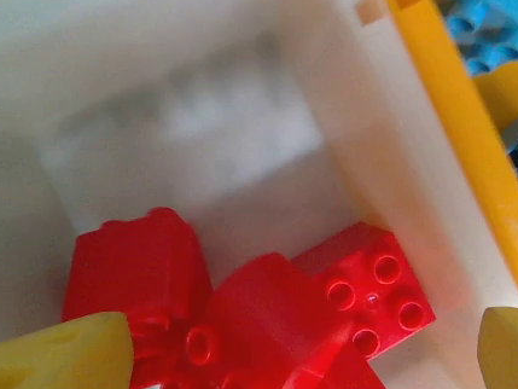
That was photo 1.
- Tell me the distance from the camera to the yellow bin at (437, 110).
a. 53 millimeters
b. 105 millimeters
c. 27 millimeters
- b
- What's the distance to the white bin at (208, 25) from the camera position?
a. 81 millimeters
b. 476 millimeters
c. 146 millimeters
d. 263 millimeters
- c
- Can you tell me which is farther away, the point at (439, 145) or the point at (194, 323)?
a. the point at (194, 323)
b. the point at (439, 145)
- a
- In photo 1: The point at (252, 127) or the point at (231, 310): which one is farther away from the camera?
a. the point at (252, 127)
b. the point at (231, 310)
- a
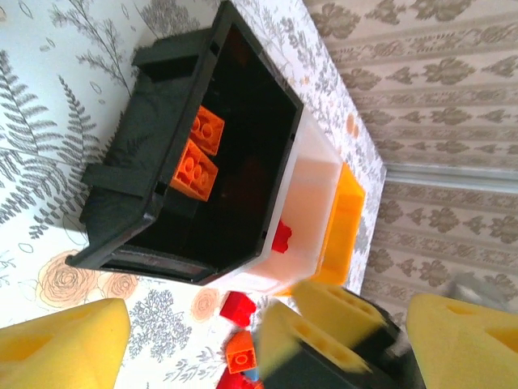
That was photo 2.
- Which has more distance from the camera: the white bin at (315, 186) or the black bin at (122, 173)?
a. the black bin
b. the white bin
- b
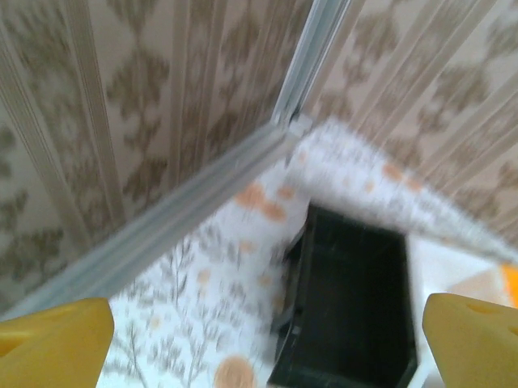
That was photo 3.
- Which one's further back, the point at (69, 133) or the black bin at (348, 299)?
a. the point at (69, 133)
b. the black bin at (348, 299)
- b
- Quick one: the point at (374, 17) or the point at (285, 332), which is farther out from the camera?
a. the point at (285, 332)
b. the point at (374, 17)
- b
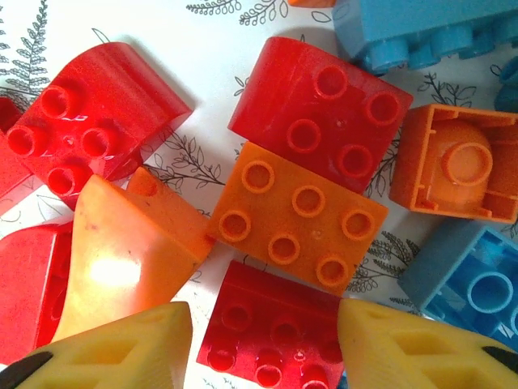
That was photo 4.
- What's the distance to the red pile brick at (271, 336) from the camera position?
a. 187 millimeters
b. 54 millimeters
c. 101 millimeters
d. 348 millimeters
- c
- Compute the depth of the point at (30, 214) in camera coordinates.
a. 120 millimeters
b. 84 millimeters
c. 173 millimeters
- a
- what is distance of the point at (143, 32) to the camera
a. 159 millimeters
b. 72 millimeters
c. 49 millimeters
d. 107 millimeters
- d
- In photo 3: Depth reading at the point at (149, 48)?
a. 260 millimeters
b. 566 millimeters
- a
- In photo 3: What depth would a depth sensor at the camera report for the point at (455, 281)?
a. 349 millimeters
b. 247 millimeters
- a
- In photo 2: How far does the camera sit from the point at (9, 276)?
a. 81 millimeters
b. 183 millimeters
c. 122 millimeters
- b
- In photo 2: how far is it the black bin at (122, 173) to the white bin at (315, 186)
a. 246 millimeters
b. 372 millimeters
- a
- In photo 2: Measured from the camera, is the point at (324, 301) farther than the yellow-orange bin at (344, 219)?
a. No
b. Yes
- a
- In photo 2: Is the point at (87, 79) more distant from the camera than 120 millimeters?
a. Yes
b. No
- a
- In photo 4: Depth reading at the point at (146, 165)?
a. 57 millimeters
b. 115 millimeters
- b
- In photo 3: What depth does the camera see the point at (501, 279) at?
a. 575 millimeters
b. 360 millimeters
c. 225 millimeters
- b
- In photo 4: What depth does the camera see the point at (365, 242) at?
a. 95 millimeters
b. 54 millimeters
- a
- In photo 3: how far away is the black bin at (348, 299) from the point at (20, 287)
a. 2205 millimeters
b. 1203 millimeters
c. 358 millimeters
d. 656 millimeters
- c
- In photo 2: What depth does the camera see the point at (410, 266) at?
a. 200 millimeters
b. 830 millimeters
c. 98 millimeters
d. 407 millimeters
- b
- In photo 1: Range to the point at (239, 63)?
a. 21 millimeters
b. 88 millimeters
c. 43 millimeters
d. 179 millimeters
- d
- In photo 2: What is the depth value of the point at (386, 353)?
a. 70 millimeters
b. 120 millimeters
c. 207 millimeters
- c
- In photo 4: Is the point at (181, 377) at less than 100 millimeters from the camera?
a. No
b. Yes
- b
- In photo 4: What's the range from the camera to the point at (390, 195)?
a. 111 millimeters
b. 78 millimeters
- a
